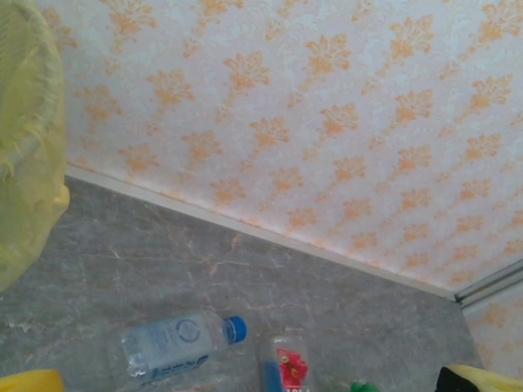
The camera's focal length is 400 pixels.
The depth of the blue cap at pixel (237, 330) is 48.3 centimeters.
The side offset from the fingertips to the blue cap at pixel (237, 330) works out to 1.2 centimeters left.
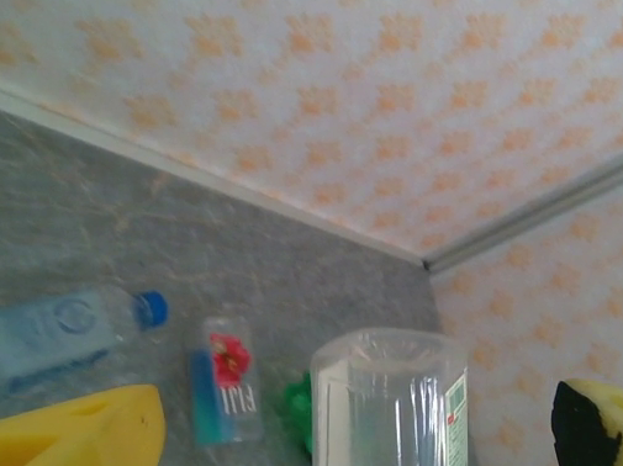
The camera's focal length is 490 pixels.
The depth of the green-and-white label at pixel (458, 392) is 19.7 centimeters.
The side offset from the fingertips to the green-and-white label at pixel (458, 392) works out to 4.2 centimeters right.
